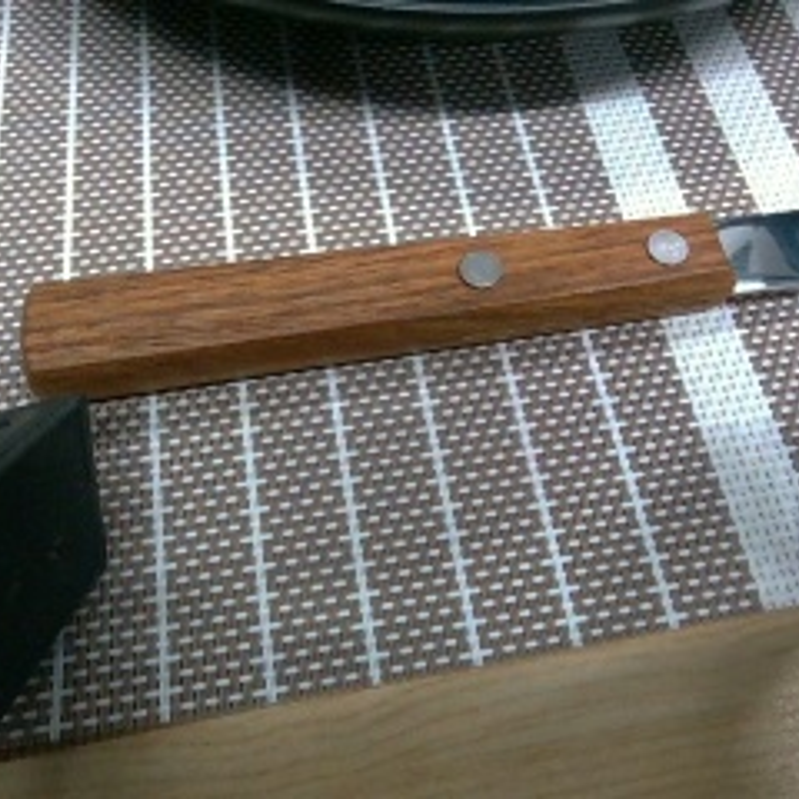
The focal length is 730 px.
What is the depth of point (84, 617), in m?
0.09
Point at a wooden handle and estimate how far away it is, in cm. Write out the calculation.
Position in the image: (381, 304)
Edge pixels: (21, 347), (725, 264)
Apparent span = sqrt((725 - 21)^2 + (347 - 264)^2) = 709 px
Real span ≈ 9.7 cm
Distance = focal length * real span / apparent span = 730 * 9.7 / 709 = 10.0 cm
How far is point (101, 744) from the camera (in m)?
0.09
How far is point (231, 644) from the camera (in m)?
0.09
